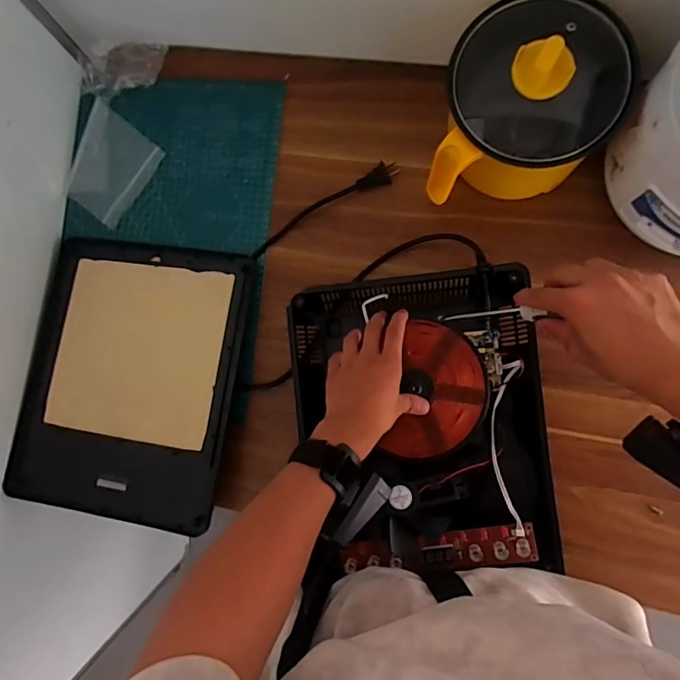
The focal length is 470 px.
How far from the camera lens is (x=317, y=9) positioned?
0.698m

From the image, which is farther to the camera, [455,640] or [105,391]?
[105,391]

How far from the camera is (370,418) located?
0.426 meters

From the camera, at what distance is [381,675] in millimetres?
287

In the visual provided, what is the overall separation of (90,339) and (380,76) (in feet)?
1.664

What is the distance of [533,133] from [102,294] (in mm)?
570

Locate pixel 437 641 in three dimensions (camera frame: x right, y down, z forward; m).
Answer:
(0.067, 0.207, 0.322)

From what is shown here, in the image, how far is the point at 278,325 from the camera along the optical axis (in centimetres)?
59.5

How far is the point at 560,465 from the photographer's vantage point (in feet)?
1.774

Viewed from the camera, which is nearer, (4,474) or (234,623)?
(234,623)

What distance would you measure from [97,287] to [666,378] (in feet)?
2.078

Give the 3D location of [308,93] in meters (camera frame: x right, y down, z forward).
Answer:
(-0.041, -0.322, 0.614)

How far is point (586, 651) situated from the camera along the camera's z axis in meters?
0.284

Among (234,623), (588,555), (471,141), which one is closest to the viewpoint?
(234,623)

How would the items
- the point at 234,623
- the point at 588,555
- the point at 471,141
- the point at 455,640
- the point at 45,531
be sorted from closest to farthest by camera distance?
the point at 234,623
the point at 455,640
the point at 471,141
the point at 588,555
the point at 45,531

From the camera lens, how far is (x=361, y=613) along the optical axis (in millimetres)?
410

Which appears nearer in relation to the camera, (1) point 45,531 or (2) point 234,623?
(2) point 234,623

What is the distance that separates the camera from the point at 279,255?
23.74 inches

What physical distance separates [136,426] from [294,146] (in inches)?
16.08

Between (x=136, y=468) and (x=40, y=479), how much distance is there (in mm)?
138

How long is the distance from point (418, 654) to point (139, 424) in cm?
41.2

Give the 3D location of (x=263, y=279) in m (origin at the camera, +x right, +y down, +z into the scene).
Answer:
(-0.099, -0.078, 0.604)

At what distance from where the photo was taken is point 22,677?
0.632 meters
